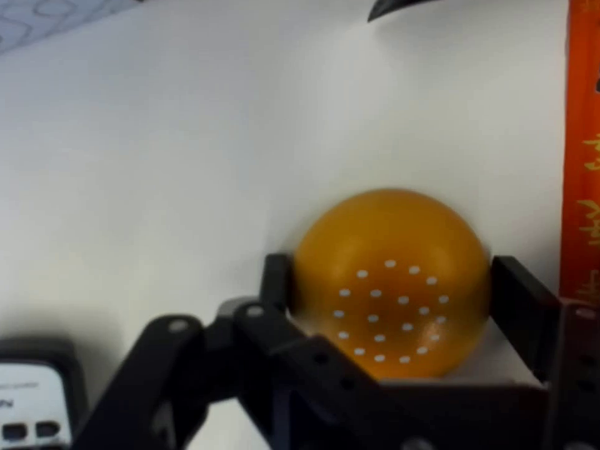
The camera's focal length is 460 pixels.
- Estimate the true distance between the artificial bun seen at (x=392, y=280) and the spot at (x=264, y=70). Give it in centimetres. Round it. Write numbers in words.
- eight centimetres
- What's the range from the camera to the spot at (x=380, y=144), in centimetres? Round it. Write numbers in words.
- sixteen centimetres
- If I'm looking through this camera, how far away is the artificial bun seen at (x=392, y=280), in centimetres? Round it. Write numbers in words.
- fifteen centimetres
